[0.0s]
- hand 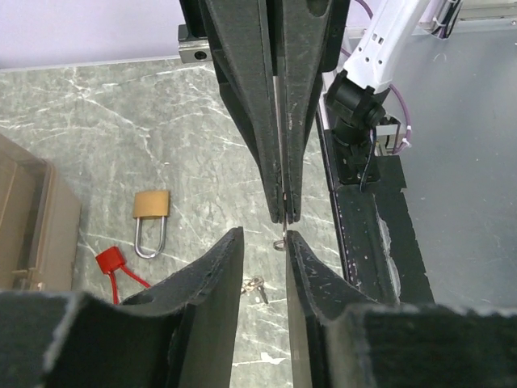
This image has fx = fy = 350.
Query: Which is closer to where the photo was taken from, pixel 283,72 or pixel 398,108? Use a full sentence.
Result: Between pixel 283,72 and pixel 398,108, the one closer to the camera is pixel 283,72.
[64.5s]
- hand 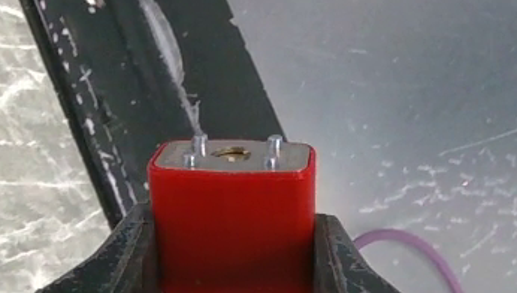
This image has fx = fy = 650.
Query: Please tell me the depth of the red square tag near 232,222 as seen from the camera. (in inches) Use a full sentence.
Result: The camera sees the red square tag near 232,222 at a depth of 5.0 inches.
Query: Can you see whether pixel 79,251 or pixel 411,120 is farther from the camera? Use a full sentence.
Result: As for pixel 79,251 and pixel 411,120, the farther away is pixel 411,120.
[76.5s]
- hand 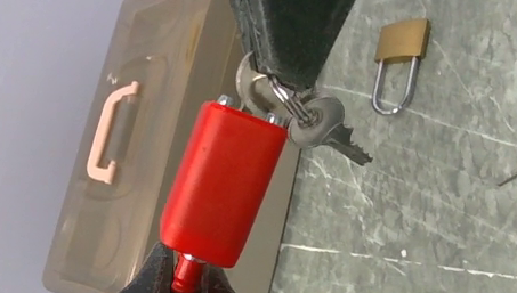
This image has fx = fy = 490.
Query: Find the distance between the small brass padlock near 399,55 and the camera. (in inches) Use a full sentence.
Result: From where the picture was taken, the small brass padlock near 399,55 is about 23.4 inches away.
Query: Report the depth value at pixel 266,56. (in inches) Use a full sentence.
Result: The camera is separated from pixel 266,56 by 4.3 inches.
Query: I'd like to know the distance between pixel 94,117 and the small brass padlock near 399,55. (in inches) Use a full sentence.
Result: The distance separating pixel 94,117 and the small brass padlock near 399,55 is roughly 14.8 inches.
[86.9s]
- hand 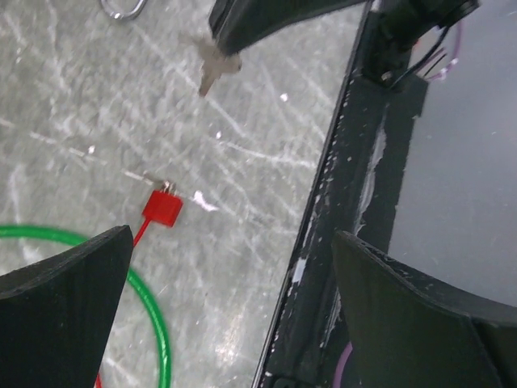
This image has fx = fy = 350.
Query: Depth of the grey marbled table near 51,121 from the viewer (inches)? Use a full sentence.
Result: The grey marbled table near 51,121 is at a depth of 14.2 inches.
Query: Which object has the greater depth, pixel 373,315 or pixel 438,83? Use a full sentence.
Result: Between pixel 373,315 and pixel 438,83, the object deeper in the scene is pixel 438,83.
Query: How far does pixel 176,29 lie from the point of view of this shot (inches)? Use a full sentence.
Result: The depth at pixel 176,29 is 16.8 inches.
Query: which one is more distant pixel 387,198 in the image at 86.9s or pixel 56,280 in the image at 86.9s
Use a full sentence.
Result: Between pixel 387,198 in the image at 86.9s and pixel 56,280 in the image at 86.9s, the object deeper in the scene is pixel 387,198 in the image at 86.9s.
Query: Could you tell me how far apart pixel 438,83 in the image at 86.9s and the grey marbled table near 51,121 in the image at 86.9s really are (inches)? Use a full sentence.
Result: The segment joining pixel 438,83 in the image at 86.9s and the grey marbled table near 51,121 in the image at 86.9s has a length of 21.5 inches.
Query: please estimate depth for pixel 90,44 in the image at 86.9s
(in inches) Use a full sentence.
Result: Pixel 90,44 in the image at 86.9s lies at roughly 15.3 inches from the camera.
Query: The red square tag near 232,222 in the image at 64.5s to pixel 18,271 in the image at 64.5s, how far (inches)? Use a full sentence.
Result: The vector from the red square tag near 232,222 in the image at 64.5s to pixel 18,271 in the image at 64.5s has a length of 11.5 inches.
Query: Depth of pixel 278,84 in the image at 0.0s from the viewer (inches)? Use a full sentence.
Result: Seen from the camera, pixel 278,84 in the image at 0.0s lies at a depth of 4.9 inches.
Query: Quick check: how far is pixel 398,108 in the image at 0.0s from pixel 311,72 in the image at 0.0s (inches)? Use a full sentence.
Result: In the real scene, pixel 398,108 in the image at 0.0s and pixel 311,72 in the image at 0.0s are separated by 23.9 inches, point to point.
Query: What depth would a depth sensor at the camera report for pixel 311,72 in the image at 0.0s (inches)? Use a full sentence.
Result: The distance between the camera and pixel 311,72 in the image at 0.0s comes out to 4.7 inches.
